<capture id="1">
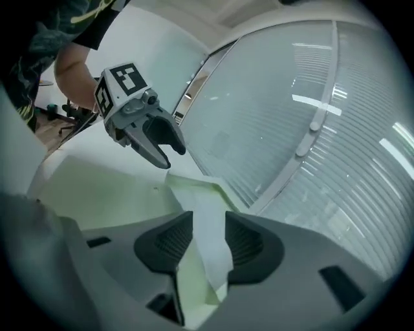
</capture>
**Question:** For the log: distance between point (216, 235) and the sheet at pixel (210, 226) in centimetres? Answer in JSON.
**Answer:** {"answer_cm": 2.9}

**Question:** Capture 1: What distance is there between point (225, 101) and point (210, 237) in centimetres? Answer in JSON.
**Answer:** {"answer_cm": 72.3}

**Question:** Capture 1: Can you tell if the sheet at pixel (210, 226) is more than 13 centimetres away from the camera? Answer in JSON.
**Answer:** {"answer": true}

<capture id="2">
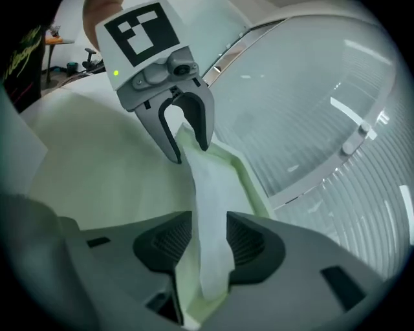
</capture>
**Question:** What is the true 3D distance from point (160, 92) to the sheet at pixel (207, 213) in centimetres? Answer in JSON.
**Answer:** {"answer_cm": 18.7}

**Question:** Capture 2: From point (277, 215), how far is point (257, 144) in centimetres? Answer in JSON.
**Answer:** {"answer_cm": 25.7}

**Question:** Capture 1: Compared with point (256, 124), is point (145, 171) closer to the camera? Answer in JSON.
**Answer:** {"answer": true}

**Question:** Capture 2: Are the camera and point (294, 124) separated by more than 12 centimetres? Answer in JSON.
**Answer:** {"answer": true}

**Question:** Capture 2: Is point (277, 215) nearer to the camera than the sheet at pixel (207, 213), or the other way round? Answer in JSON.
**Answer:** {"answer": "sheet at pixel (207, 213)"}

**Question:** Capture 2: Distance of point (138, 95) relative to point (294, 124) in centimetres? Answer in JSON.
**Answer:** {"answer_cm": 42.3}

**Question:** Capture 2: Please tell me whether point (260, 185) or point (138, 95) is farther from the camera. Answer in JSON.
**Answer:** {"answer": "point (260, 185)"}

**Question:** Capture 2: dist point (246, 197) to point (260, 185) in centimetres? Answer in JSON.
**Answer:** {"answer_cm": 5.5}

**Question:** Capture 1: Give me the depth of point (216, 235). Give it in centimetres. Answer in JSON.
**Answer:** {"answer_cm": 21.8}

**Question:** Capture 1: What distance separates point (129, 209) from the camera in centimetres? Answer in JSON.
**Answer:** {"answer_cm": 16.8}

